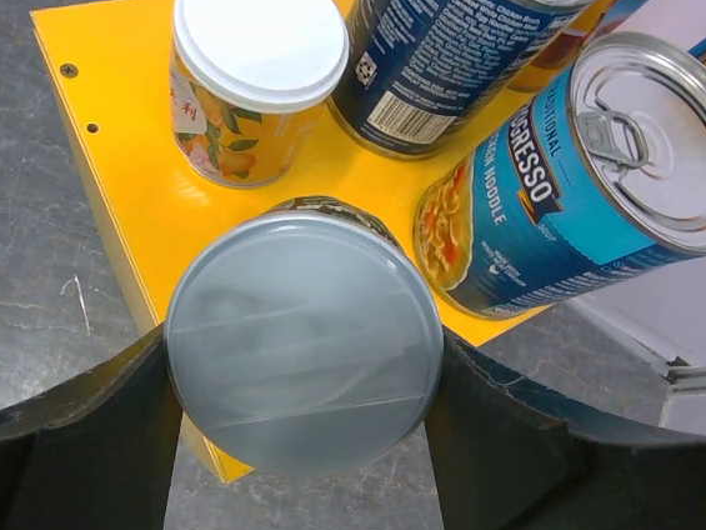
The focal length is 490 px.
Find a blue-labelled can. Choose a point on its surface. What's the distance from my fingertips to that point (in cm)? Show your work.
Where the fingertips would meet: pixel (302, 332), depth ≈ 14.9 cm
Blue-labelled can: pixel (581, 195), depth ≈ 15.7 cm
Forward = object depth - fingertip depth = 15.7 - 14.9 = 0.8 cm
Right of the fingertips ≈ 9.1 cm
Down from the fingertips ≈ -4.3 cm
Distance = √(forward² + right² + down²) = √(0.8² + 9.1² + (-4.3)²) = 10.1 cm
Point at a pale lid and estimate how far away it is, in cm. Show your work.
Pixel: (263, 39)
Edge pixels: (176, 45), (348, 45)
Span in pixels = 348 - 176 = 172 px
Physical span ≈ 6.4 cm
Distance from the camera = focal length · physical span / span in pixels = 490 · 6.4 / 172 = 18.2 cm
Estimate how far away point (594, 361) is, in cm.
70.0
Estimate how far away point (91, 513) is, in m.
0.080
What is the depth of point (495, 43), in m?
0.185
